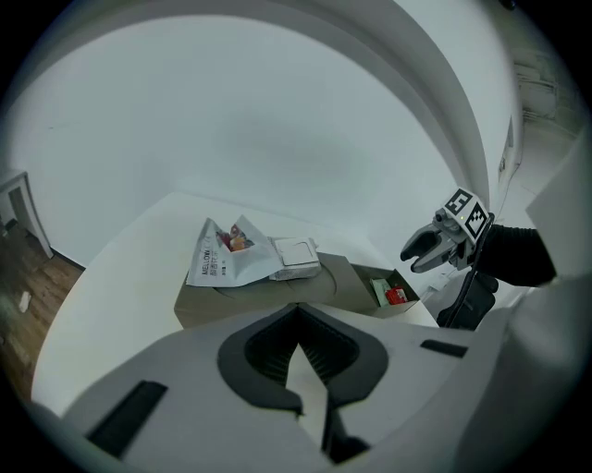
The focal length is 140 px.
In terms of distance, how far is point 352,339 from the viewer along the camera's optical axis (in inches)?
2.07

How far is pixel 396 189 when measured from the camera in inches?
20.42

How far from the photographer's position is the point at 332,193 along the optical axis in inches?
18.73

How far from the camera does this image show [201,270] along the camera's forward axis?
4.90 inches

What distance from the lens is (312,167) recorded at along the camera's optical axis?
0.411 meters

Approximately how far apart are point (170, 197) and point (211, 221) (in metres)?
0.317

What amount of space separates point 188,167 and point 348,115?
1.660 ft

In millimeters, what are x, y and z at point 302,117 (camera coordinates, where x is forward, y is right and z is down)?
(321, 17, -334)

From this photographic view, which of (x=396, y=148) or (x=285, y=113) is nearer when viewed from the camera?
(x=285, y=113)

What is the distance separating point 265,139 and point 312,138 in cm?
13.5

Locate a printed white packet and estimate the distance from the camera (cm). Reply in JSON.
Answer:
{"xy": [224, 255], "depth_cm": 13.8}

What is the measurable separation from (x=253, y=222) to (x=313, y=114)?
1.165ft

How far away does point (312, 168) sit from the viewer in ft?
1.352

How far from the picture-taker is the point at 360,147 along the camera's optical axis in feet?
1.300

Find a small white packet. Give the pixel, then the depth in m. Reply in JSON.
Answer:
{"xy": [295, 259], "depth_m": 0.175}

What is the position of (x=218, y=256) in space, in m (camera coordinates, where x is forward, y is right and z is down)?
(0.140, -0.084, 0.022)

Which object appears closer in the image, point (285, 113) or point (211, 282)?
point (211, 282)

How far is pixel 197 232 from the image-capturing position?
26.0cm

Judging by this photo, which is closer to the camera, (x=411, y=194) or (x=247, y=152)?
(x=247, y=152)
